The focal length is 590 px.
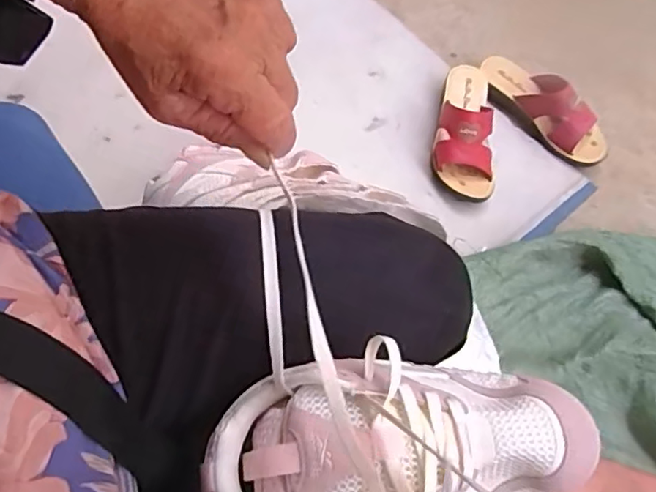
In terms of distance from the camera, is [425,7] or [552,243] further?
[425,7]

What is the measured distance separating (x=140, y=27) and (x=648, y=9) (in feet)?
3.723

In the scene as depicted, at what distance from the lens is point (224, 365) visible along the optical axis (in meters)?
0.370

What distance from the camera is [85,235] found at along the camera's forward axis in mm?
367

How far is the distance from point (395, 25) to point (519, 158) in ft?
1.032

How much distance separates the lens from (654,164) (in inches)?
36.62

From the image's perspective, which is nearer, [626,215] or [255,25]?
[255,25]

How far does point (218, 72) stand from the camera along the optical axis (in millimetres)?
234

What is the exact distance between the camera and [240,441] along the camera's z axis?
13.46 inches

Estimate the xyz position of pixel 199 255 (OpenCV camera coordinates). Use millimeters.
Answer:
(-83, 6, 373)

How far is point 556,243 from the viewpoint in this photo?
31.46 inches

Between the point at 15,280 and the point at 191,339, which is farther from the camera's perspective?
the point at 191,339

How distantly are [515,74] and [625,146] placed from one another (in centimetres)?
20.0

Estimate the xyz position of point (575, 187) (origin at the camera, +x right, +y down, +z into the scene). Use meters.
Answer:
(0.362, -0.087, 0.883)

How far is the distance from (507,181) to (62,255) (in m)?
0.675

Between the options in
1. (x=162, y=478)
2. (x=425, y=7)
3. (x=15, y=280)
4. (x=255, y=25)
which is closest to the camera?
(x=255, y=25)

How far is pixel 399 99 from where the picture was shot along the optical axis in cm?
93.0

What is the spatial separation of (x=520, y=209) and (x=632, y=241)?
0.512ft

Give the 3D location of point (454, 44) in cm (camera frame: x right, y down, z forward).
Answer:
(21.4, -34.5, 100.0)

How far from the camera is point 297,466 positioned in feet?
1.052

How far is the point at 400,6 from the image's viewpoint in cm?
102.7

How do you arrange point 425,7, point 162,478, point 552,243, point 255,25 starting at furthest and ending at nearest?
1. point 425,7
2. point 552,243
3. point 162,478
4. point 255,25

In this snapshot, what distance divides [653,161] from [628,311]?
26.9 cm
